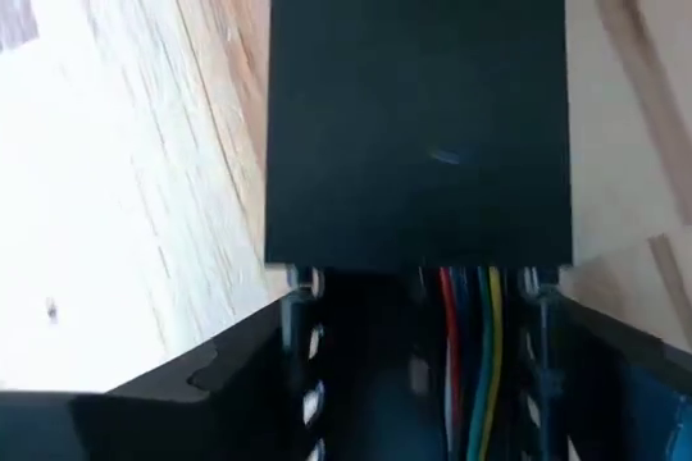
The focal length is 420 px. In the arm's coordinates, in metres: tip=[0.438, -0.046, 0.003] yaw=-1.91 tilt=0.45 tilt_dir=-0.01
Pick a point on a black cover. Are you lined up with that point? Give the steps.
Black cover: at (420, 167)
Where the gripper would land: (419, 304)
Error right in the image ≈ 0.003 m
Error up in the image ≈ 0.028 m
Image right, in the arm's axes = (cos(yaw), sin(yaw)) = (cos(-1.91), sin(-1.91)) = (-0.333, -0.943)
Image up, in the arm's axes = (-sin(yaw), cos(yaw)) = (0.943, -0.333)
Move = error right * image right + error up * image up = 0.003 * (-0.333, -0.943) + 0.028 * (0.943, -0.333) = (0.025, -0.012) m
Goal = tip + move = (0.438, -0.046) + (0.025, -0.012) = (0.463, -0.058) m
Distance to move = sqrt(0.025^2 + (-0.012)^2) = 0.028 m
Lined up (within 0.02 m)? 0.028 >= 0.02, so no
